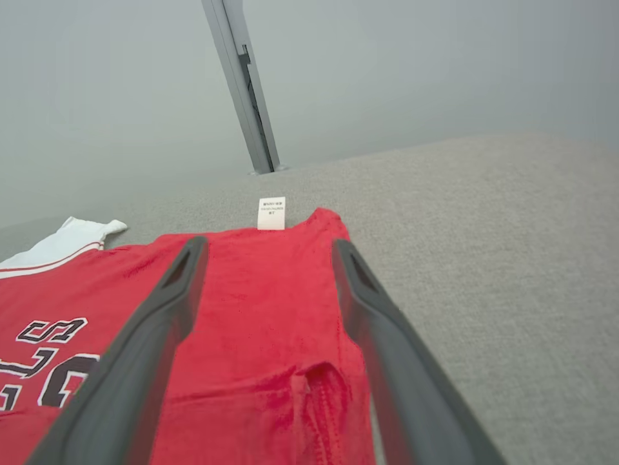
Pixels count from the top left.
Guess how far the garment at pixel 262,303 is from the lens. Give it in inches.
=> 8.8 inches
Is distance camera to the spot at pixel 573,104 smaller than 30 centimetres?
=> nope
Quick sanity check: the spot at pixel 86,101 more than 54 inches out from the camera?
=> nope
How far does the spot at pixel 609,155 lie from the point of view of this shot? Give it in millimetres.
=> 326 millimetres
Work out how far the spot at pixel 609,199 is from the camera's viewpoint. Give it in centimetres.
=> 26.5 centimetres
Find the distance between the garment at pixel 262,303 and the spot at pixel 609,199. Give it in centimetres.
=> 28.3 centimetres
